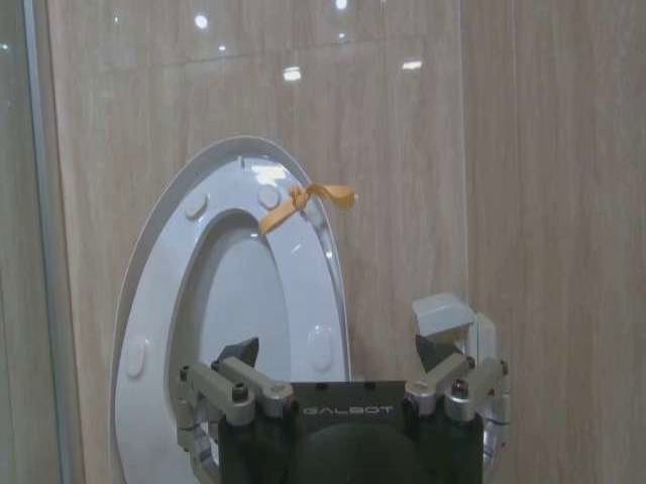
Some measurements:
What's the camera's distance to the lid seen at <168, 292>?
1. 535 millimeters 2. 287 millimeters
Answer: 1.
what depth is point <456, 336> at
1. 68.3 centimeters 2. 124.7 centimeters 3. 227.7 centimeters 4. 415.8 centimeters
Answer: 1.
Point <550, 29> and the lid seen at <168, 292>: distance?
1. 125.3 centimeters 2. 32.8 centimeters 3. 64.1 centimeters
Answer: 3.
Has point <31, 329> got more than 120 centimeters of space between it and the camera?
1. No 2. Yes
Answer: 1.
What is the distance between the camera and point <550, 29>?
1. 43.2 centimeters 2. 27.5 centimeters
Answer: 1.
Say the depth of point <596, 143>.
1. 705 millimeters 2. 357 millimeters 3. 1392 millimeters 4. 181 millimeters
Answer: 2.
